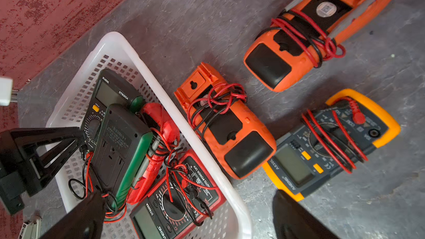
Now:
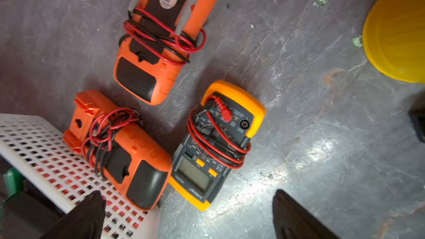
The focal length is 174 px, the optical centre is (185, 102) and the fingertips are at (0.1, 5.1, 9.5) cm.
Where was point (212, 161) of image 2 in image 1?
[322, 157]
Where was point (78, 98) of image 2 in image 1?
[203, 65]
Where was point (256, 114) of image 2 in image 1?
[391, 127]
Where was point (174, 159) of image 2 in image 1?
[277, 144]
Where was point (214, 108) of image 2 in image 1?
[342, 110]
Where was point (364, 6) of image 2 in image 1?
out of view
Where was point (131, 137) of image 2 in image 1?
[245, 110]
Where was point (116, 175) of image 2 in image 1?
[218, 137]
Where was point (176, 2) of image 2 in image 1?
[333, 13]
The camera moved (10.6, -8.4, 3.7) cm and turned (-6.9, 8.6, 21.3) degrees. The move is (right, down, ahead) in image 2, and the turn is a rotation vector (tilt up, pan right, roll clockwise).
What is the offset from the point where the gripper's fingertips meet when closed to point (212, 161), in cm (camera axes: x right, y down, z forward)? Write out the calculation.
Match in image 1: (322, 157)
Lens distortion: small
Without the rotation = (322, 157) rotated by (6.9, -8.6, -21.3) degrees = (288, 88)
Disparity in x = 288 - 212 = 76 px
Pixels from centre = 288 - 185 = 103 px
Depth = (focal length × move right - pixels from centre × move ahead) / disparity = (174 × 10.6 - 103 × 3.7) / 76 = (1844.4 - 381.1) / 76 = 1463.3 / 76 = 19.3 cm
Right of the camera ≈ 3.0 cm
Down from the camera ≈ 6.1 cm
Offset = (right, down, depth) - fingertips = (3.0, 6.1, 19.3) - (0.1, 5.1, 9.5) = (2.9, 1.0, 9.8) cm
Is that point where the fingertips would close? no
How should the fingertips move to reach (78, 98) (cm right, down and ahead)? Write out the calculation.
Match in image 1: (203, 65)
Lens distortion: small
Without the rotation = (203, 65) rotated by (6.9, -8.6, -21.3) degrees = (158, 43)
Disparity in x = 158 - 78 = 80 px
Pixels from centre = 158 - 185 = -27 px
Depth = (focal length × move right - pixels from centre × move ahead) / disparity = (174 × 10.6 - (-27) × 3.7) / 80 = (1844.4 - (-99.9)) / 80 = 1944.3 / 80 = 24.3 cm
Right of the camera = (x - centre x) × depth / focal length = (78 - 185) × 24.3 / 174 = -14.9 cm
Down from the camera = (y - centre y) × depth / focal length = (98 - 102) × 24.3 / 174 = -0.6 cm
Offset = (right, down, depth) - fingertips = (-14.9, -0.6, 24.3) - (0.1, 5.1, 9.5) = (-15.0, -5.7, 14.8) cm
Is that point where the fingertips would close? no
